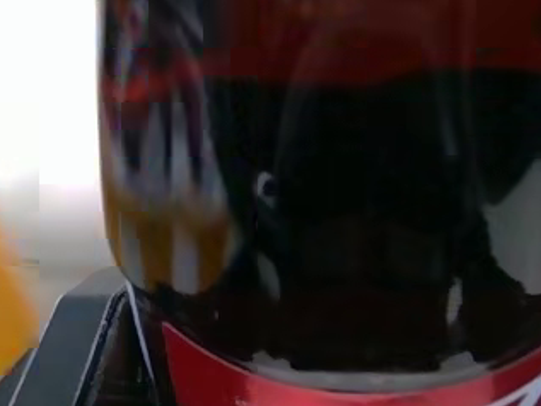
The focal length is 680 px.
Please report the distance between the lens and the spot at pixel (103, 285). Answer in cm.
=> Somewhere near 7.7 centimeters.
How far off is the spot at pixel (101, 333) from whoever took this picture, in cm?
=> The depth is 6.9 centimeters.
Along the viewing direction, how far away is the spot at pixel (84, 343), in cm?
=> Estimated at 6.8 centimeters.
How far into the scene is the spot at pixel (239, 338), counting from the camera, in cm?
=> 5.7 centimeters, roughly.
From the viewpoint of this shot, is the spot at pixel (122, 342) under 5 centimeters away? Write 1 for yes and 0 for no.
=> 0
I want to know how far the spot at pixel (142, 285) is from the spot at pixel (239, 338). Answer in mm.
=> My estimate is 11 millimeters.
